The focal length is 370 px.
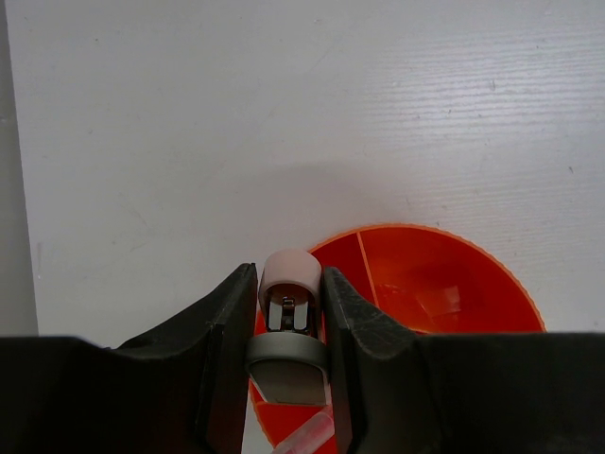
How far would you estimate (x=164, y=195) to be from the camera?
28.7 centimetres

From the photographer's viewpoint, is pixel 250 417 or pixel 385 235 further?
pixel 250 417

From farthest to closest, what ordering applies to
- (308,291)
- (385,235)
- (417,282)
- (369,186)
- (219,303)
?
1. (369,186)
2. (417,282)
3. (385,235)
4. (308,291)
5. (219,303)

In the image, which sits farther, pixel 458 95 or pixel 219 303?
pixel 458 95

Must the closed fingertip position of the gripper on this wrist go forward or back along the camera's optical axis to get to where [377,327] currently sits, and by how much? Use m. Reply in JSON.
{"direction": "back", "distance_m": 0.066}

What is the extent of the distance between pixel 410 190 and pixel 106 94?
24.6 centimetres

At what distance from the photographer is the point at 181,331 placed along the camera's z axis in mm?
81

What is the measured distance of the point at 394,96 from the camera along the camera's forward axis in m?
0.27

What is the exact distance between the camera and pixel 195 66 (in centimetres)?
27.9

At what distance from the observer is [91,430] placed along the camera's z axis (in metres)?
0.04

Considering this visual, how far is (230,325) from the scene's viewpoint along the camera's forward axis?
8.8 centimetres

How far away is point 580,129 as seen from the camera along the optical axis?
0.830 feet

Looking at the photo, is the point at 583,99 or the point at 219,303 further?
the point at 583,99

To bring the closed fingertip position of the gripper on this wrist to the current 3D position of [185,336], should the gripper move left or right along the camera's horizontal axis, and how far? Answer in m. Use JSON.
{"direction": "left", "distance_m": 0.020}

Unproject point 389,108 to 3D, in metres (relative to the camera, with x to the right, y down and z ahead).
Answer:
(0.061, -0.089, 0.266)

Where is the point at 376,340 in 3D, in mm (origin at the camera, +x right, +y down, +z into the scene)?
(14, 22, 75)

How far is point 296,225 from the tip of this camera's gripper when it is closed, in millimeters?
129

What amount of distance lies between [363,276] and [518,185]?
0.16m

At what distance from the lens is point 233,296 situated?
10.6cm

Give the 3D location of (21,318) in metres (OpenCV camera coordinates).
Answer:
(-0.246, 0.074, 0.317)

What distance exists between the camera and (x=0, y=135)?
310 mm

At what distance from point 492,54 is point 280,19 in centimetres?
15.4

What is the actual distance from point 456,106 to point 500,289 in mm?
140

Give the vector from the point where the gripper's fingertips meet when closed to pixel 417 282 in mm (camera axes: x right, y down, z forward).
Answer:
(81, 17, 98)

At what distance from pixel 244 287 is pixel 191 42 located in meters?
0.24

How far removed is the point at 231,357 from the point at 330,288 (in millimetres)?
40

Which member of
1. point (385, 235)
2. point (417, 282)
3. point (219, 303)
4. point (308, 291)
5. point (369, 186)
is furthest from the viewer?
point (369, 186)
